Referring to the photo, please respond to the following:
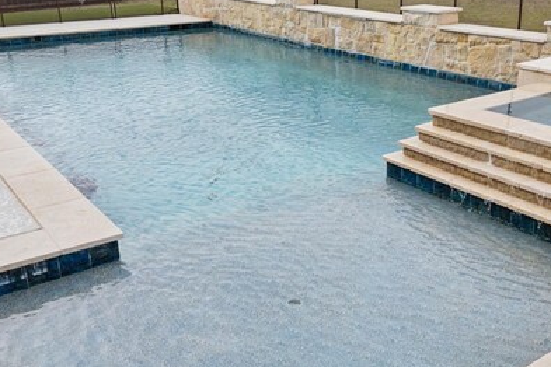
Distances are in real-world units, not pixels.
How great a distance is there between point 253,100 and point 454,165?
3.91 metres

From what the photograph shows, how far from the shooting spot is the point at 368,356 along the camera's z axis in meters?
3.09

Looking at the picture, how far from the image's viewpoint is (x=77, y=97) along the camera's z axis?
8805 mm

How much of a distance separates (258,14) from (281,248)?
1000 centimetres

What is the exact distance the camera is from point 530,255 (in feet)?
13.1

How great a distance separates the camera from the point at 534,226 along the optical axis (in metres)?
4.24

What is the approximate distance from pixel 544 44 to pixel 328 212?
15.5 ft

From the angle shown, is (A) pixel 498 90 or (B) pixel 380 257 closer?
(B) pixel 380 257

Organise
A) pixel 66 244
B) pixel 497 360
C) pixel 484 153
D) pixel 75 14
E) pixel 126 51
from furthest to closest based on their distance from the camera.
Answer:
1. pixel 75 14
2. pixel 126 51
3. pixel 484 153
4. pixel 66 244
5. pixel 497 360

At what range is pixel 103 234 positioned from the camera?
13.4ft

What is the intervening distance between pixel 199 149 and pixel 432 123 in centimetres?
235

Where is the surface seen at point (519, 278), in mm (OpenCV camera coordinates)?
(1487, 577, 3712)

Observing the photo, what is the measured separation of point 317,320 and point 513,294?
1.15 meters

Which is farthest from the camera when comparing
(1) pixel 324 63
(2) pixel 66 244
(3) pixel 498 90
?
(1) pixel 324 63

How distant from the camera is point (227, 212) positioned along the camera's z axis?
15.9ft

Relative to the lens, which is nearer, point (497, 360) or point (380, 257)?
point (497, 360)

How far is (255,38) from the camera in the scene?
44.4ft

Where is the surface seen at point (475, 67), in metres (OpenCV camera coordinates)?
(2.86, -1.65, 8.67)

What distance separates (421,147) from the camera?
530 cm

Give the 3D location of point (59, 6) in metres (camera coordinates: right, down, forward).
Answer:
(-5.29, -4.37, 15.70)

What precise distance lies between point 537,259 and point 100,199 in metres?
3.40

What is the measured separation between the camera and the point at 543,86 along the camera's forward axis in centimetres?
634

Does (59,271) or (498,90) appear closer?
(59,271)
